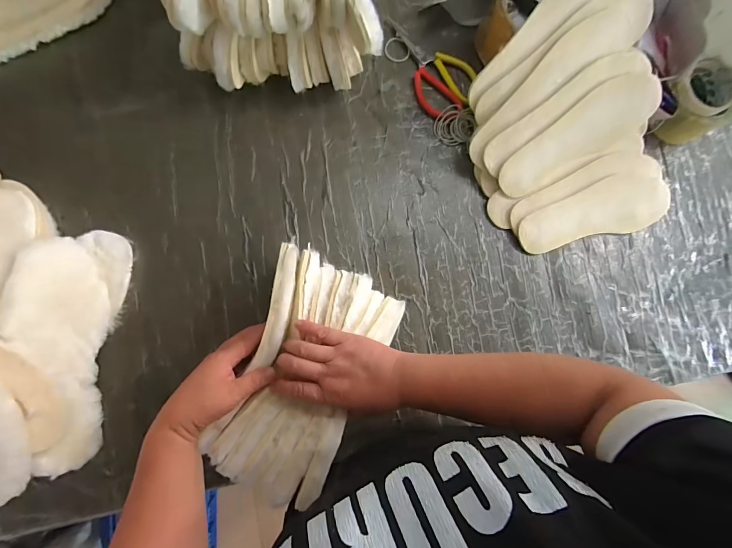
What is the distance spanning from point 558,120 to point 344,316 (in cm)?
41.8

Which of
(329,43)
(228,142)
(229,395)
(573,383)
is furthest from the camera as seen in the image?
(228,142)

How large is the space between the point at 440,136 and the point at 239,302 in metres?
0.40

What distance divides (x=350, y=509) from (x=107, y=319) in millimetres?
392

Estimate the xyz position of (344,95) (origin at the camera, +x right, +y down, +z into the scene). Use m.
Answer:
(-0.033, -0.277, 0.541)

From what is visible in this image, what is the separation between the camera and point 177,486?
333mm

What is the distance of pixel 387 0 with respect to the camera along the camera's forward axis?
1.863ft

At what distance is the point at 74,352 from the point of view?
41.9 cm

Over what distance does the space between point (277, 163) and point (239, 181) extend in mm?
60

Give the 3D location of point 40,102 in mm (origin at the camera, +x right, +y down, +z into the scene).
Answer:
(-449, -236, 482)

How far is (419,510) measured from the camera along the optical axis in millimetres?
235

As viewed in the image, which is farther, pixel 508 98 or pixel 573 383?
pixel 508 98

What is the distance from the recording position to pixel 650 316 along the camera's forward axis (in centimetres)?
55.7

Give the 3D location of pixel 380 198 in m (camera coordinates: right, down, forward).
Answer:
(0.022, -0.116, 0.534)

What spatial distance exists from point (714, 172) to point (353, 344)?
676 millimetres

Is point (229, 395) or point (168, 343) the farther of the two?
point (168, 343)

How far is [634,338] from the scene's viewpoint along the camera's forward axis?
54.6 cm

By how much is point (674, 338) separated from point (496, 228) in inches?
13.13

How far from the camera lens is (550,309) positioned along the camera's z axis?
21.30 inches

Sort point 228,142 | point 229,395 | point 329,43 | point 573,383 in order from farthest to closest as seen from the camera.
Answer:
point 228,142 > point 329,43 > point 229,395 > point 573,383

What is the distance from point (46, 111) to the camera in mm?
482

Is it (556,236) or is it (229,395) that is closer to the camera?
(229,395)

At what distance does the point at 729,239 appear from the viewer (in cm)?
57.5
